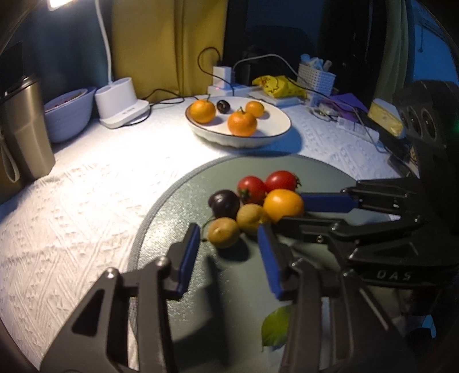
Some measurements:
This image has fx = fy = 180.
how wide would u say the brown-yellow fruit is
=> 25 millimeters
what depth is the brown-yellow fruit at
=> 125 millimeters
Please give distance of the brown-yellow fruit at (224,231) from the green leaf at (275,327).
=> 81 millimeters
